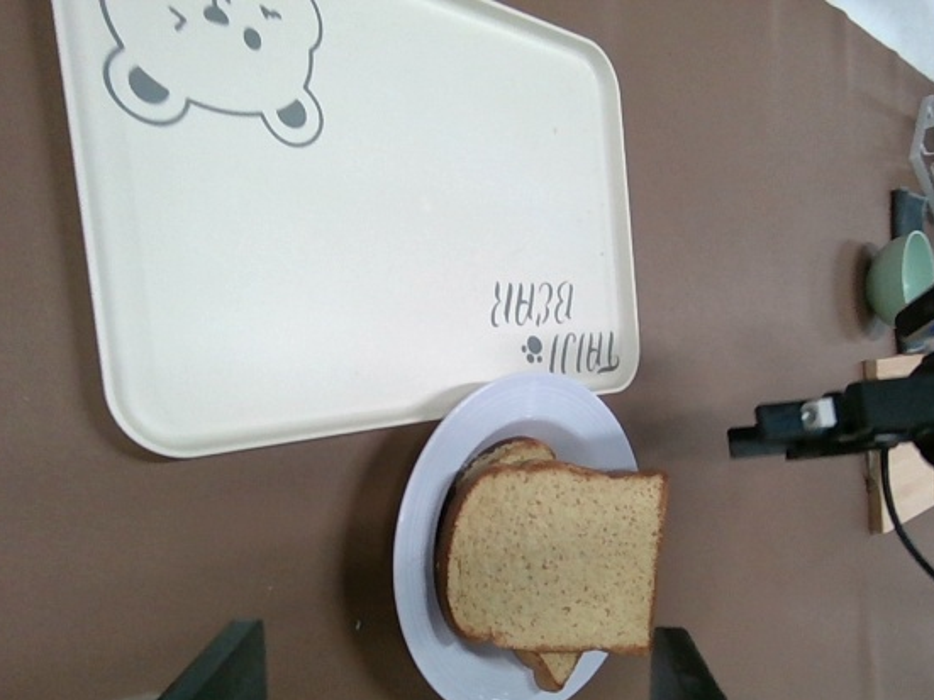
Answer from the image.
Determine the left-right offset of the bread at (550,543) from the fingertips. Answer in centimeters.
3.9 centimeters to the right, roughly.
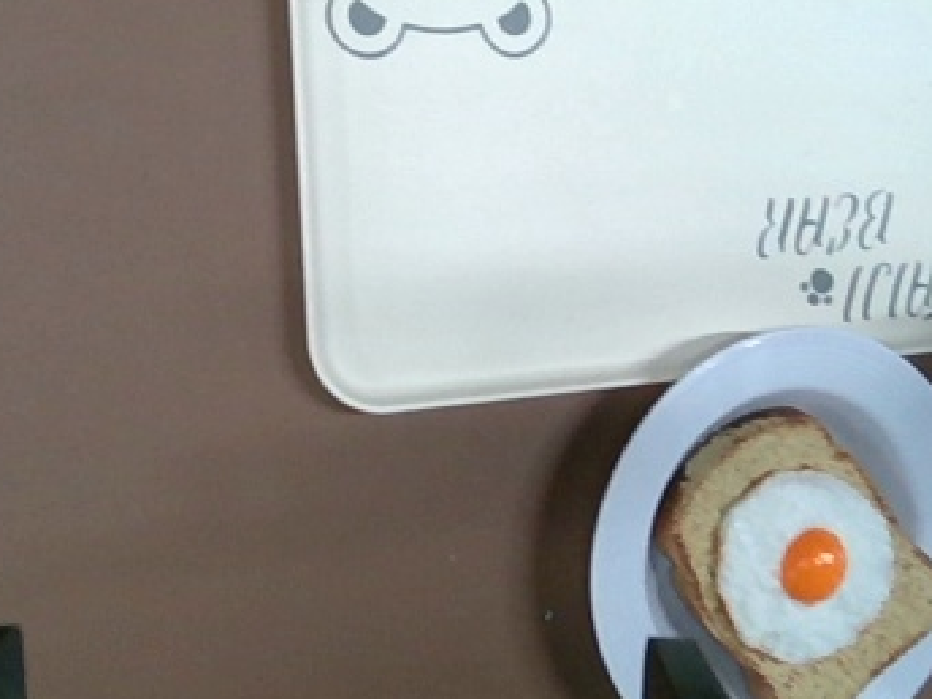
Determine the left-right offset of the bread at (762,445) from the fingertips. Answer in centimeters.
18.1 centimeters to the right, roughly.
